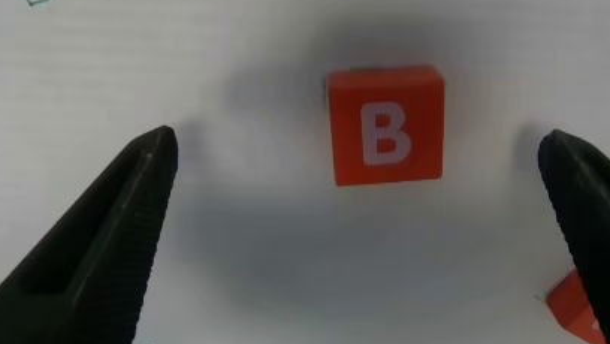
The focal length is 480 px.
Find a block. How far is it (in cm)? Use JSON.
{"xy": [387, 100], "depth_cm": 12.4}
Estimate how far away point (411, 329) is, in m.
0.179
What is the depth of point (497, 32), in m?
0.134
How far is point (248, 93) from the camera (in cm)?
14.0
